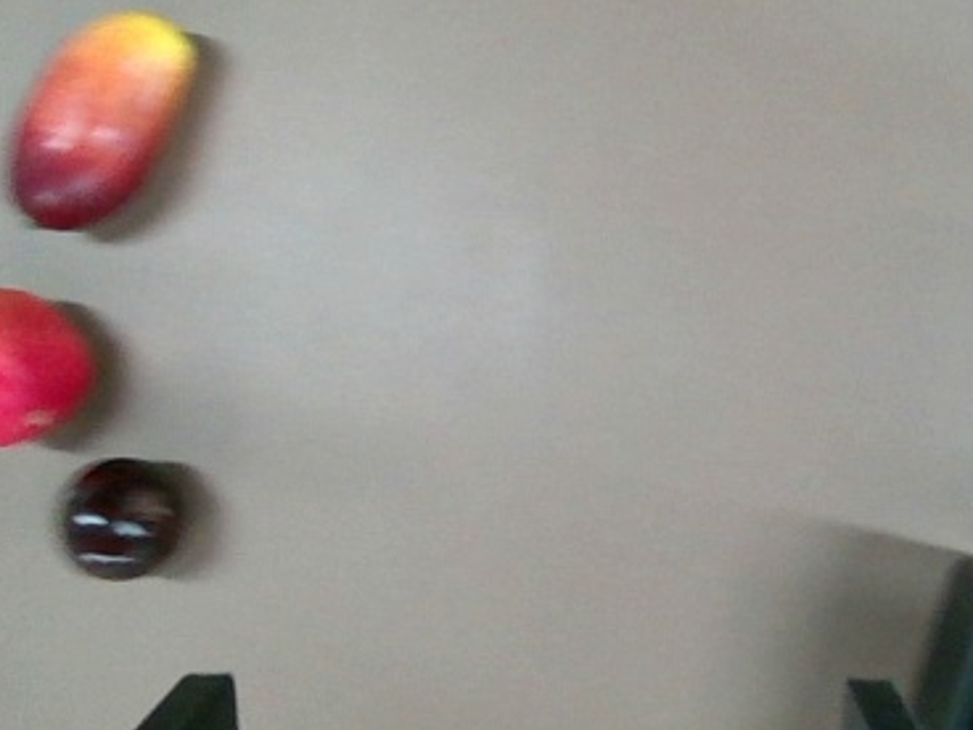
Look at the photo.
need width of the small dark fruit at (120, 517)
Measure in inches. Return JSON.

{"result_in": 2.2}

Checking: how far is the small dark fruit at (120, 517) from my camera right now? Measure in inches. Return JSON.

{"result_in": 19.4}

